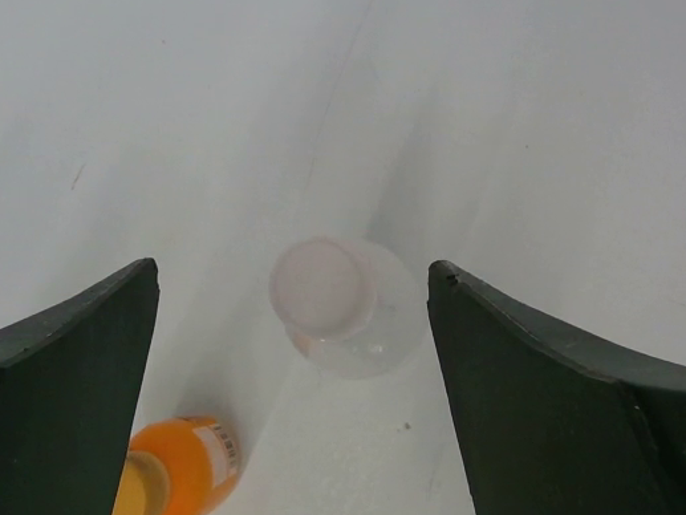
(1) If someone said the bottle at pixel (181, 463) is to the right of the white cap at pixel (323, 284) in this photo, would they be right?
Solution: No
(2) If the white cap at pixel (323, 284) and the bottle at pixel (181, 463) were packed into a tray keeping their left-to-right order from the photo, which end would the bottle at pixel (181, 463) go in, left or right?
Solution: Left
